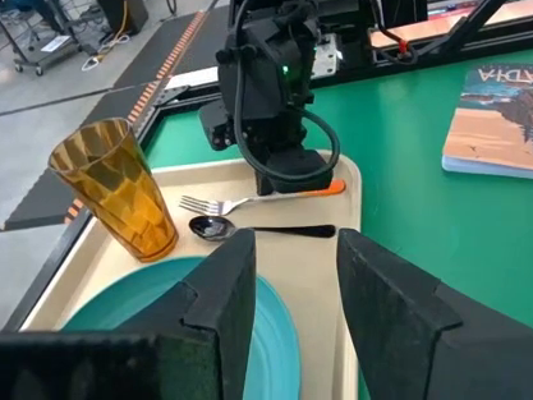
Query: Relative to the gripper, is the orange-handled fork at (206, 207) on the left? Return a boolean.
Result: true
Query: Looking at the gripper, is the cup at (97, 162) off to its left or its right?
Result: left
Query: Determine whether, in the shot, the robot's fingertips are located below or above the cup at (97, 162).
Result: below
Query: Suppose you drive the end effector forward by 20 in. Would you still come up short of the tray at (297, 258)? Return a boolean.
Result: false
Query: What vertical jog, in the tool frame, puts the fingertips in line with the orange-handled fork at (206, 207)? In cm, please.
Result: down: 17.2
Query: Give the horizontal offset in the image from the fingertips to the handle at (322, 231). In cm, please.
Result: right: 5.9
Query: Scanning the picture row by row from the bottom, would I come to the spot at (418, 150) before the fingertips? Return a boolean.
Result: false
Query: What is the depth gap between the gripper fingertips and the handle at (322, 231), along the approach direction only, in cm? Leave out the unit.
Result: 31.3
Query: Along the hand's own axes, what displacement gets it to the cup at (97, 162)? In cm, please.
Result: left: 17.4 / down: 7.5 / forward: 29.9
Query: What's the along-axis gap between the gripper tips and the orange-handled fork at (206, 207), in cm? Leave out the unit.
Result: 40.5
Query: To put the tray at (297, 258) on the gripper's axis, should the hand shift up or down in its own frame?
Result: down
